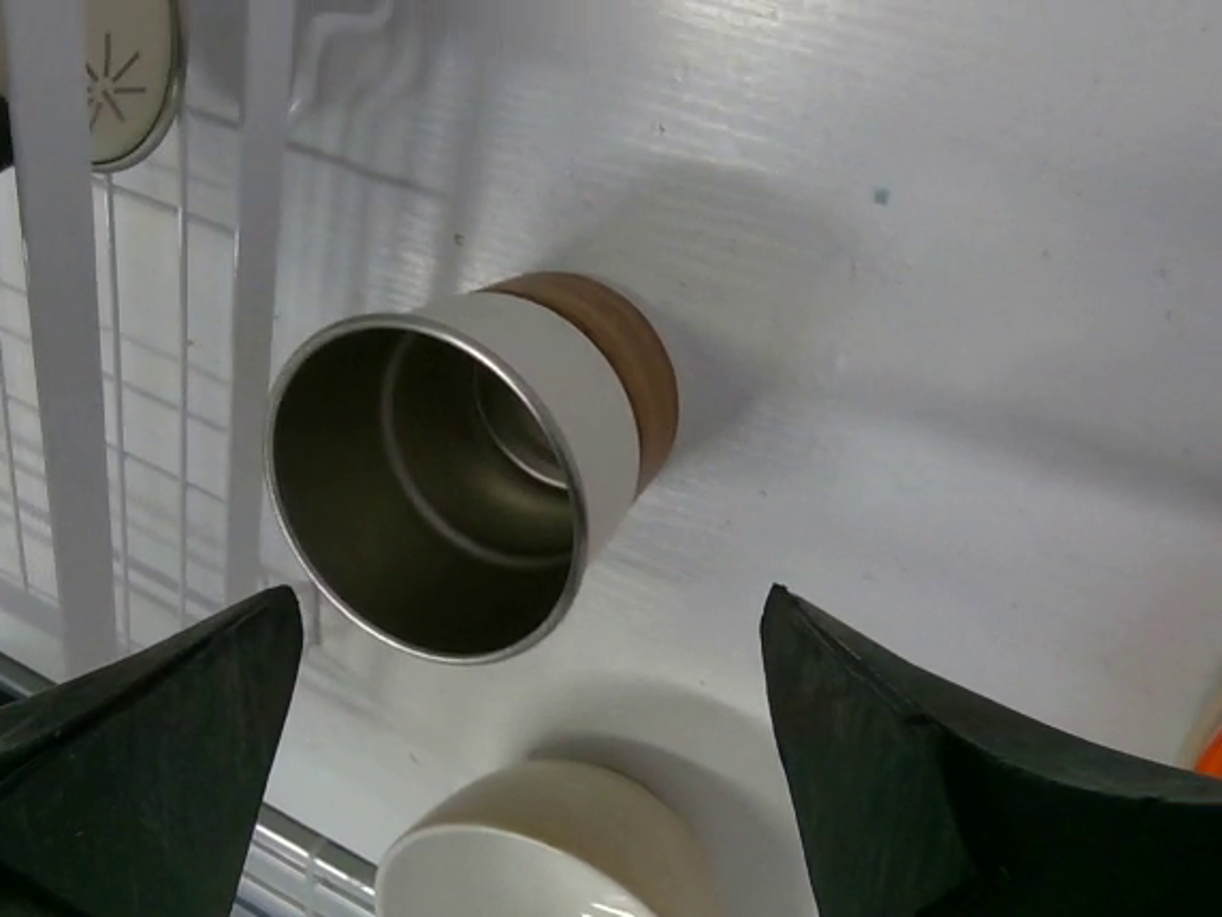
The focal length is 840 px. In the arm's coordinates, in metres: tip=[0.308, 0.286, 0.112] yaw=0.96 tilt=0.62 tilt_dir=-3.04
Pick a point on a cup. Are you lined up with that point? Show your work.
Cup: at (461, 446)
Going straight down, the gripper lands at: (585, 550)
Offset right in the image ≈ -0.063 m
Offset up in the image ≈ -0.005 m, ignoring height (the point only appears above the landing spot because of the viewpoint)
Image right, in the arm's axes = (cos(yaw), sin(yaw)) = (cos(0.96), sin(0.96)) = (0.574, 0.819)
Image up, in the arm's axes = (-sin(yaw), cos(yaw)) = (-0.819, 0.574)
Move = offset right * image right + offset up * image up = -0.063 * (0.574, 0.819) + (-0.005) * (-0.819, 0.574) = (-0.032, -0.054) m
New position = tip + move = (0.308, 0.286) + (-0.032, -0.054) = (0.276, 0.232) m
Distance to move = sqrt((-0.032)^2 + (-0.054)^2) = 0.063 m
Lined up (within 0.02 m)? 0.063 >= 0.02, so no
